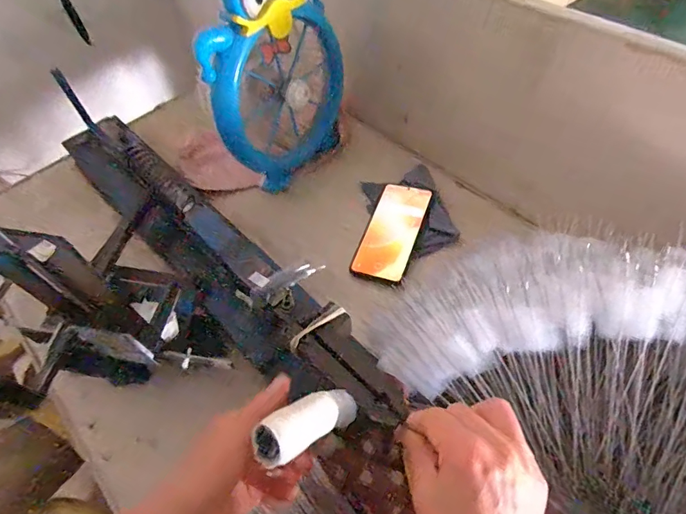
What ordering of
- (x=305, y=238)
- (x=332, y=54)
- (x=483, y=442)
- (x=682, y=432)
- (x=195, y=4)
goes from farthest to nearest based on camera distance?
(x=195, y=4) → (x=305, y=238) → (x=332, y=54) → (x=682, y=432) → (x=483, y=442)

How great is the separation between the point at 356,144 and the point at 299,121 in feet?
0.38

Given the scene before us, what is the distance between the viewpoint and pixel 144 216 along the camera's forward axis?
0.59 m

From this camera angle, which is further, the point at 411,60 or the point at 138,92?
the point at 138,92

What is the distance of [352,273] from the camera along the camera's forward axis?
22.85 inches

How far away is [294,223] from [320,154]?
12.2 cm

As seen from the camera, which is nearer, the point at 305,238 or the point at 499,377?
the point at 499,377

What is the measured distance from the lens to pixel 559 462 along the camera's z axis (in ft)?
1.30

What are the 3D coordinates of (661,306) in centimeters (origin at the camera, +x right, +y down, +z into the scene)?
(25.1, 3.9, 33.9)

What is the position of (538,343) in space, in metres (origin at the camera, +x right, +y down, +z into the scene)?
(0.172, 0.076, 0.377)

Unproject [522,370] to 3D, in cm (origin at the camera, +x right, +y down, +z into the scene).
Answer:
(16.2, 10.3, 38.8)

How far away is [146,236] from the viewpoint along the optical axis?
1.978 feet

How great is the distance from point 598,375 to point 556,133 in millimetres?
420

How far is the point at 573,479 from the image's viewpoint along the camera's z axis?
396 mm

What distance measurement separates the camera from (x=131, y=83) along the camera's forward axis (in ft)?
3.70

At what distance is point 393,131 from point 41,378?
23.36 inches

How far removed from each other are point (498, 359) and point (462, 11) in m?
0.51

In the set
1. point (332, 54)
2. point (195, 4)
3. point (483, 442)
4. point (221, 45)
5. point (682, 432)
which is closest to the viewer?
point (483, 442)

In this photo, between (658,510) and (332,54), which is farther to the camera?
(332,54)

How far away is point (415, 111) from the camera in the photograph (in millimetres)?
713

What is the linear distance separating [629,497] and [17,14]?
138.5 cm

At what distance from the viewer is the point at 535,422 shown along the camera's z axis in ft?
1.30

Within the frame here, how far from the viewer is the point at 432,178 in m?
0.68
